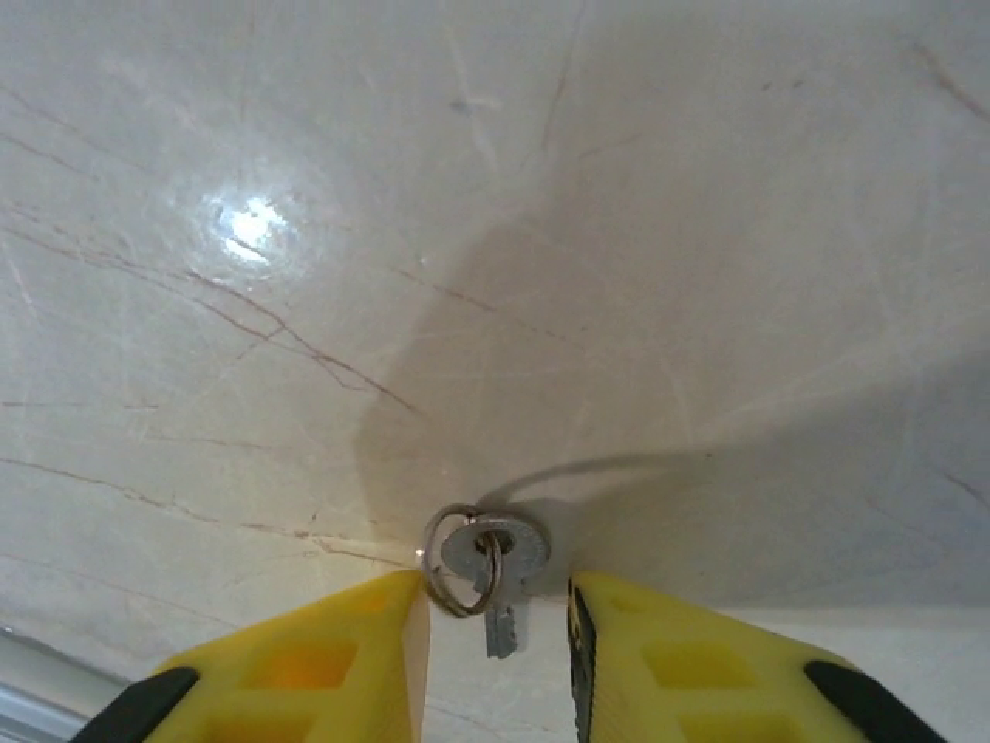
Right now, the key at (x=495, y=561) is 0.008 m from the gripper tips.
